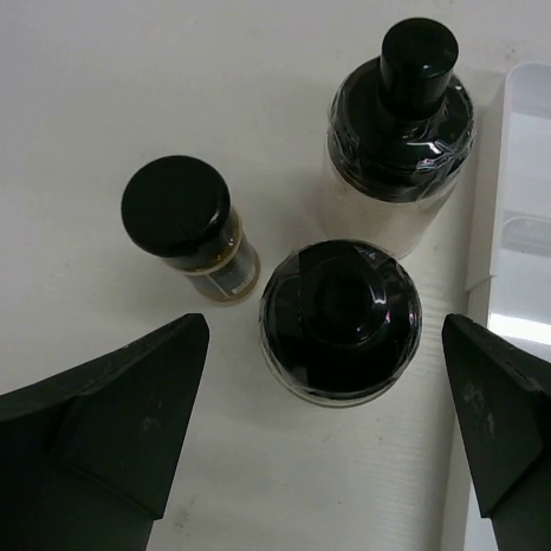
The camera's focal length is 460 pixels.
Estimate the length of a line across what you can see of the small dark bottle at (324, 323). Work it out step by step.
Real span ≈ 5.3 cm
Endpoints: (260, 323), (420, 323)
Apparent span = 420 - 260 = 160 px
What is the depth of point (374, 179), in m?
0.180
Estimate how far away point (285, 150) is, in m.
0.293
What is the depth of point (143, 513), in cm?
10.3
